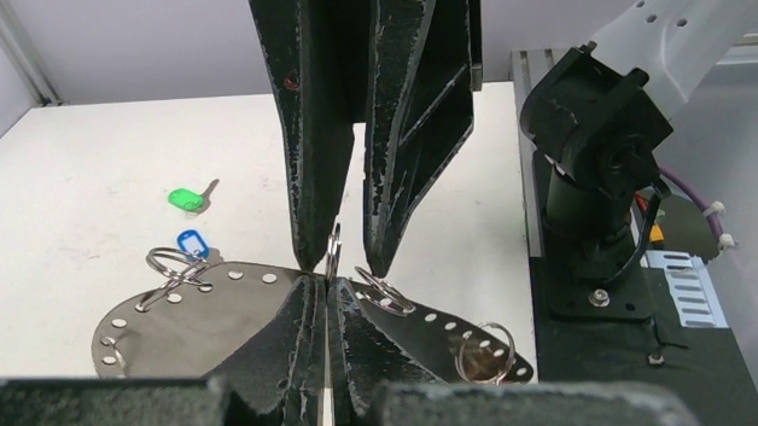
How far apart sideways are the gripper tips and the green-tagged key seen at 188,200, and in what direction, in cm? Around 15.5 cm left.
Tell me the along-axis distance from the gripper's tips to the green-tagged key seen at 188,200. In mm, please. It's 297 mm.
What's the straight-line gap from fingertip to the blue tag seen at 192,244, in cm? The gap is 39.4 cm.
